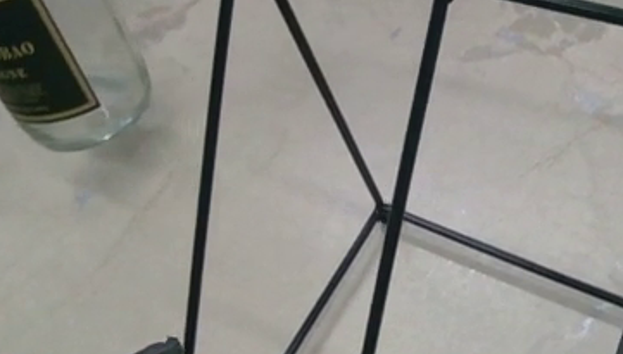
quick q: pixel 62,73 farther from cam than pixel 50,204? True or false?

false

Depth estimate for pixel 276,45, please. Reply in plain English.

The camera is separated from pixel 276,45 by 53.9 cm.

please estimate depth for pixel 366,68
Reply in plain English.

Seen from the camera, pixel 366,68 lies at a depth of 50.1 cm.

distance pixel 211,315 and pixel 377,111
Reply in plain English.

Measured point to point, pixel 211,315 and pixel 377,111 are 16.0 cm apart.

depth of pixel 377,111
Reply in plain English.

Looking through the camera, pixel 377,111 is about 47.8 cm away.

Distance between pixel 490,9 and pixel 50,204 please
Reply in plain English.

The real-world distance between pixel 490,9 and pixel 50,204 is approximately 32.2 cm.

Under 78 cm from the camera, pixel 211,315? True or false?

true

